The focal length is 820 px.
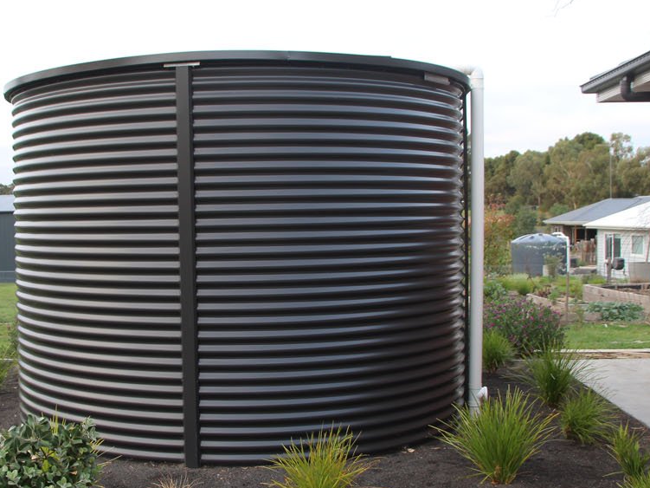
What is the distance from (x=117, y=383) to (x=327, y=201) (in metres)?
1.94

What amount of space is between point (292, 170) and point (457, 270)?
6.14ft

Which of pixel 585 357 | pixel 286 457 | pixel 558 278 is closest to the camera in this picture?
pixel 286 457

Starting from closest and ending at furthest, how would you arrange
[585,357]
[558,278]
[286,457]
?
[286,457], [585,357], [558,278]

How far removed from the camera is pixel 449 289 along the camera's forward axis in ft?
21.4

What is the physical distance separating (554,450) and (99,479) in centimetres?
321

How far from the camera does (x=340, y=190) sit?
5637mm

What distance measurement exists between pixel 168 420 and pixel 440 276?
2.32 metres

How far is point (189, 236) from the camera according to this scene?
5424mm

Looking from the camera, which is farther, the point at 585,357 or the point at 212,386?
the point at 585,357

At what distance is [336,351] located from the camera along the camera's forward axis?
566cm

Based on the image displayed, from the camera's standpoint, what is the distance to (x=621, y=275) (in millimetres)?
36380

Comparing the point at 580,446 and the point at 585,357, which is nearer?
the point at 580,446

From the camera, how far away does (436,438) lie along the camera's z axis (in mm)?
6208

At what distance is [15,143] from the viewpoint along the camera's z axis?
641 cm

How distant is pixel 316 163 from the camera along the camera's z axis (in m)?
5.56

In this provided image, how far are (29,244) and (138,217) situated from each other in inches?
48.7

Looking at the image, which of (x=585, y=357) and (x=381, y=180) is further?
(x=585, y=357)

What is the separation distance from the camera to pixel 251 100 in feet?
18.0

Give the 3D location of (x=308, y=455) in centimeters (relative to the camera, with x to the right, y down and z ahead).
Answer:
(-11, 137, 529)

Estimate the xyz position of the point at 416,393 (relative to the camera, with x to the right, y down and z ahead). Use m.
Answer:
(0.67, 1.11, 6.13)

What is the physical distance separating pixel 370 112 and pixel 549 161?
70.4 meters

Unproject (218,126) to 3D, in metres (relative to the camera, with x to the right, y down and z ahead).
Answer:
(-0.71, -0.79, 5.46)
